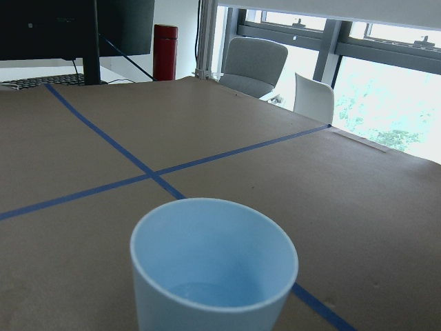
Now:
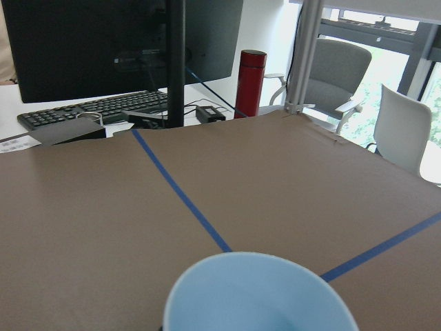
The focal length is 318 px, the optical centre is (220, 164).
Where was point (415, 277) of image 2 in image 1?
[232, 160]
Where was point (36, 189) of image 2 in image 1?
out of view
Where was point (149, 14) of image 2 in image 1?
out of view
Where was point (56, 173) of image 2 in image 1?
out of view
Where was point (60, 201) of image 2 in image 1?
out of view
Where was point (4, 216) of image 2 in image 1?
out of view
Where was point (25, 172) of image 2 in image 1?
out of view
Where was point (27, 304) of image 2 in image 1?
out of view
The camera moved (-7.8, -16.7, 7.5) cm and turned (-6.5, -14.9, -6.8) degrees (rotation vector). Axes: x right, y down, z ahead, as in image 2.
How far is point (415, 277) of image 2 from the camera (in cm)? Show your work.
In image 1: (232, 160)
Lens distortion: small
With the camera's turn undone = (232, 160) rotated by (6.5, 14.9, 6.8) degrees = (321, 129)
Shift in y = 129 - 277 = -148 px
Pixels from centre = 129 - 164 = -35 px
Depth = (focal length * move down - pixels from centre * move ahead) / shift = (318 * (-16.7) - (-35) * 7.5) / (-148) = (-5310.6 - (-262.5)) / (-148) = -5048.1 / (-148) = 34.1 cm
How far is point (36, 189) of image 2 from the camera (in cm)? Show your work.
In image 1: out of view, so can't triangulate
Depth: about 40.2 cm
